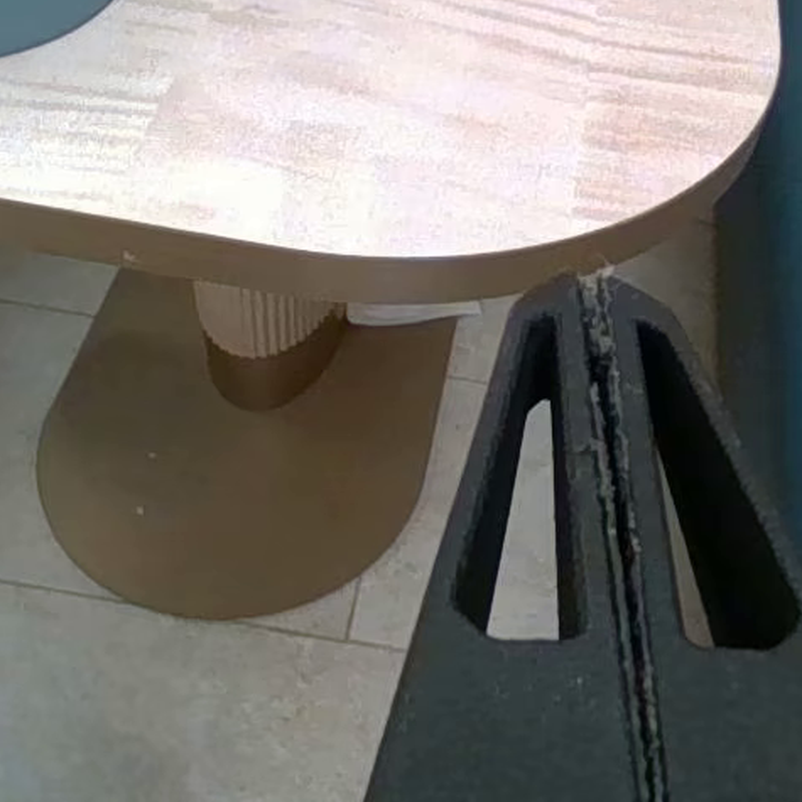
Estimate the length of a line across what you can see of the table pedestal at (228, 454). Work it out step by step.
Real span ≈ 38.7 cm
Edges: (44, 426), (419, 484)
Span in the image = √((419 - 44)² + (484 - 426)²) = 379 px
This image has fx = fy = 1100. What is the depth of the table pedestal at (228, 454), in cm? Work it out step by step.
Distance from the camera = focal length × real span / span in the image = 1100 × 38.7 / 379 = 112.3 cm
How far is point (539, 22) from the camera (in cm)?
39.0
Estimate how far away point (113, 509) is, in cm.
106.1
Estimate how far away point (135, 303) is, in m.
1.222
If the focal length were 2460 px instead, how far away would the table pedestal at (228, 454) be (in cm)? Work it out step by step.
Distance from the camera = focal length × real span / span in the image = 2460 × 38.7 / 379 = 251.2 cm
